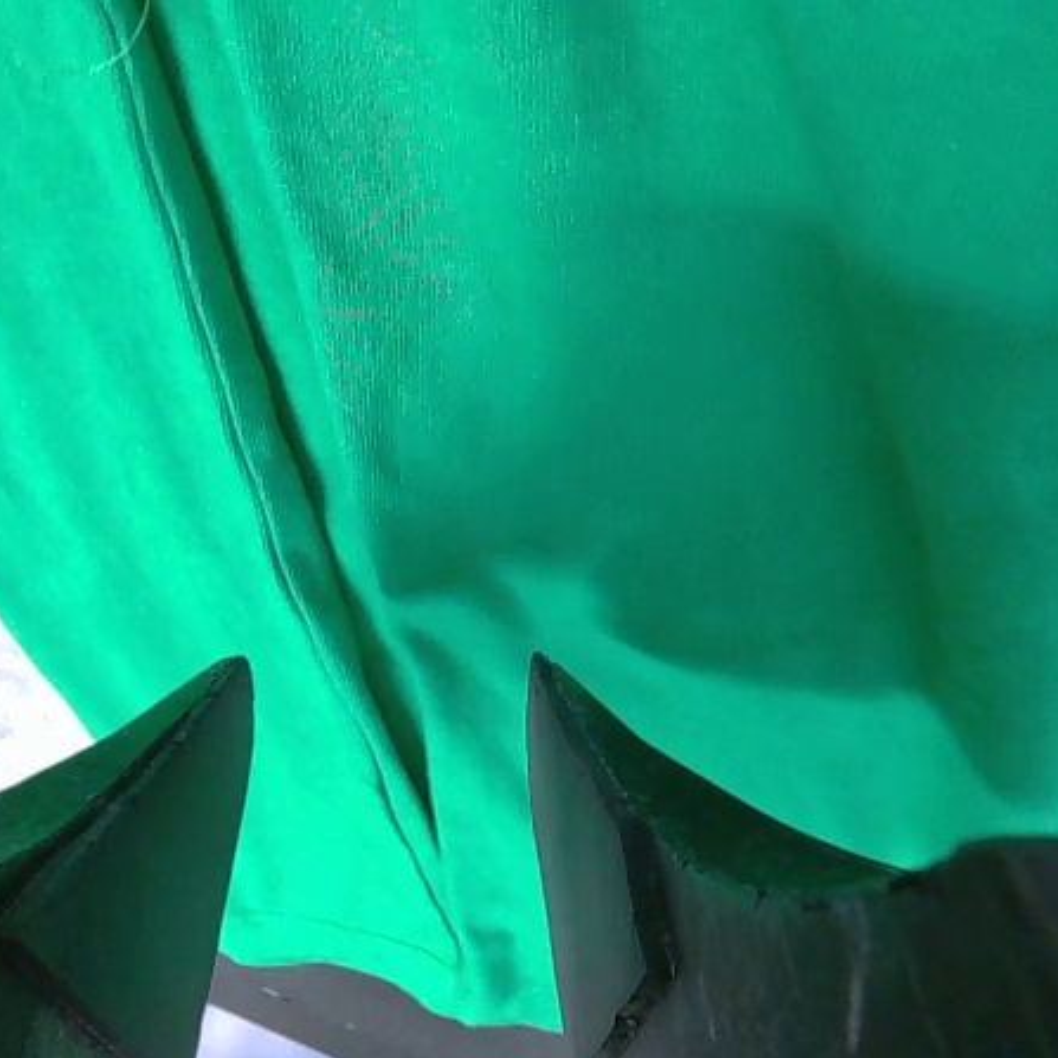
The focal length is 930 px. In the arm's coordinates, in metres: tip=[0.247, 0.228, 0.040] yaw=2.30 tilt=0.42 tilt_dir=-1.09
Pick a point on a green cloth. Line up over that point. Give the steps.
Green cloth: pixel (382, 349)
Going straight down, the gripper lands at: (429, 604)
Error right in the picture ≈ -0.010 m
Error up in the picture ≈ 0.045 m
Picture right, in the arm's axes = (cos(yaw), sin(yaw)) = (cos(2.30), sin(2.30)) = (-0.666, 0.746)
Picture up, in the arm's axes = (-sin(yaw), cos(yaw)) = (-0.746, -0.666)
Move = error right · picture right + error up · picture up = -0.010 · (-0.666, 0.746) + 0.045 · (-0.746, -0.666) = (-0.027, -0.037) m
Target = tip + move = (0.247, 0.228) + (-0.027, -0.037) = (0.220, 0.191) m
Distance to move = √((-0.027)² + (-0.037)²) = 0.046 m
Lined up to begin with (within 0.02 m)? 0.046 ≥ 0.02, so no
